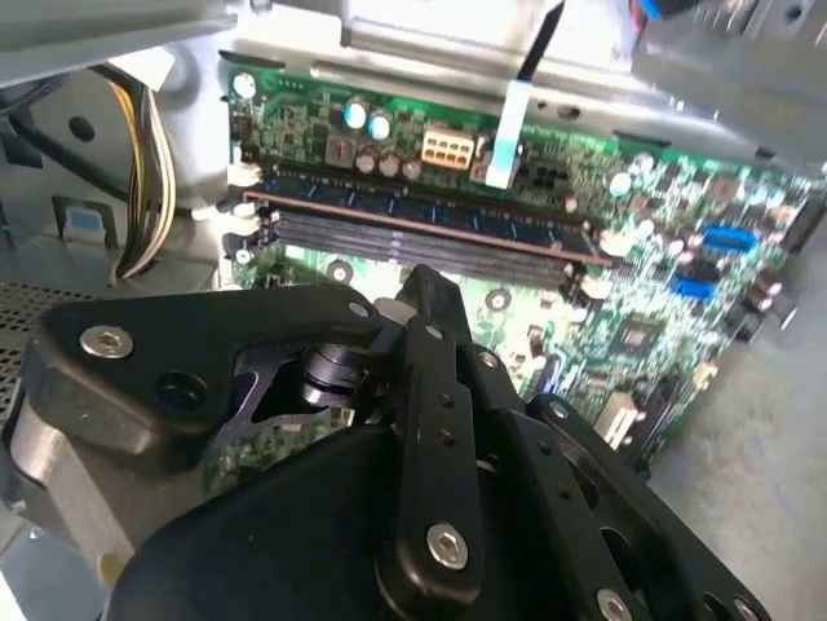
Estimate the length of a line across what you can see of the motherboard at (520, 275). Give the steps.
Real size ≈ 22.9 cm
Edge pixels: (260, 219), (758, 326)
Size in the image = √((758 − 260)² + (326 − 219)²) = 509 px
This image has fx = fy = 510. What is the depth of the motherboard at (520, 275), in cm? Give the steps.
Depth = focal length × real size / size in the image = 510 × 22.9 / 509 = 22.9 cm
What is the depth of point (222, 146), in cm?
21.5
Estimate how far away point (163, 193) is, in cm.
21.6
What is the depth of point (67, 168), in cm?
21.8
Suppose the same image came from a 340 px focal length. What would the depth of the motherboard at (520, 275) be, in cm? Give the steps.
Depth = focal length × real size / size in the image = 340 × 22.9 / 509 = 15.3 cm
